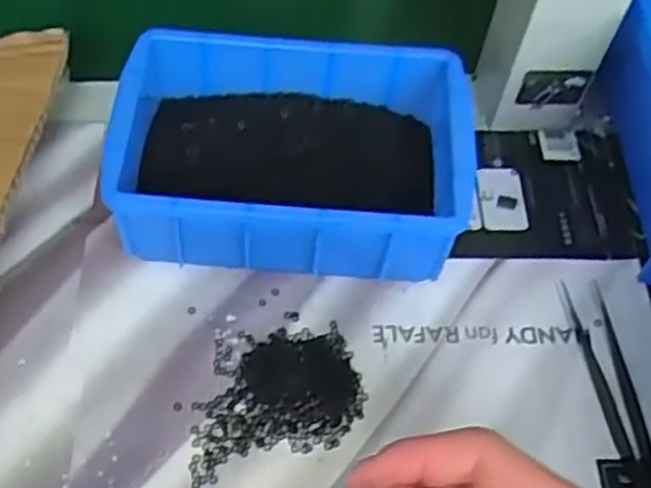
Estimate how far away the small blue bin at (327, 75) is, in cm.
34.5
